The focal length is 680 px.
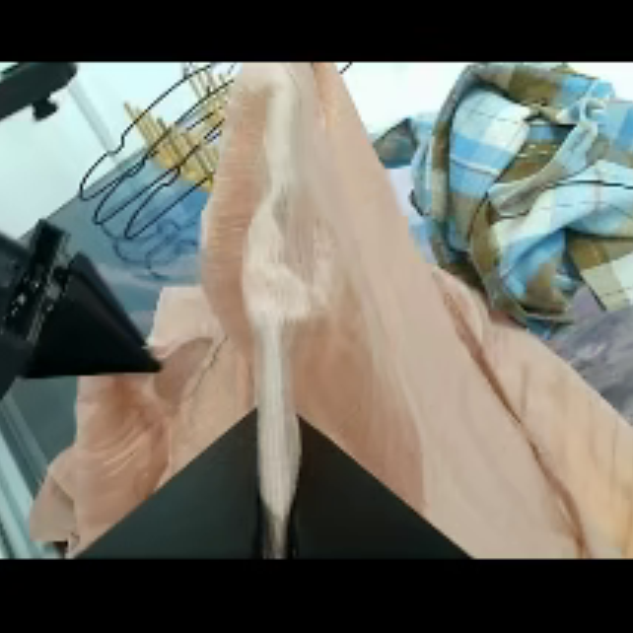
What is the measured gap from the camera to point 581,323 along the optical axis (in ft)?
1.832

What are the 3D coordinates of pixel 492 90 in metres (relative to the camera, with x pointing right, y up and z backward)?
(0.162, 0.209, -0.653)

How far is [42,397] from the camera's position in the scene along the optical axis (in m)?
0.741

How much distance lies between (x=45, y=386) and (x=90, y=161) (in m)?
0.535

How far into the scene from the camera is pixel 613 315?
0.554m

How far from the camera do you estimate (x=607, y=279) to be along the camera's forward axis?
55.5 cm

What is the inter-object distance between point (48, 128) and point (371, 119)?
0.574 m

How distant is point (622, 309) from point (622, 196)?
3.54 inches

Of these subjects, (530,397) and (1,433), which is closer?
(530,397)

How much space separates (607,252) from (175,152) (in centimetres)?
66.1

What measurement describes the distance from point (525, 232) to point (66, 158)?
85.4 cm

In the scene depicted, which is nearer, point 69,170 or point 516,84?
point 516,84

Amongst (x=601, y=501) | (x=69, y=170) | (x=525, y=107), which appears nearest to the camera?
(x=601, y=501)

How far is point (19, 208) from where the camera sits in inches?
43.42

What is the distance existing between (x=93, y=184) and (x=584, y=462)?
88.6 cm

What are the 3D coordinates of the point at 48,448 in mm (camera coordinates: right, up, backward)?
(-275, -135, -676)

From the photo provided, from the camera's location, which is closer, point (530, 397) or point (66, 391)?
point (530, 397)

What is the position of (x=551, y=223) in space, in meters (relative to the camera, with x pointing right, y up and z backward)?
(0.183, 0.072, -0.548)

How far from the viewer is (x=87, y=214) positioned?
1021 mm

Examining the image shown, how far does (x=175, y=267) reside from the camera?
82.2cm

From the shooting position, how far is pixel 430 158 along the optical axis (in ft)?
2.081

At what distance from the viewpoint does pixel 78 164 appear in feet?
3.749

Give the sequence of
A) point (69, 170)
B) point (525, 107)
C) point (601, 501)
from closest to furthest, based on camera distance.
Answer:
point (601, 501)
point (525, 107)
point (69, 170)
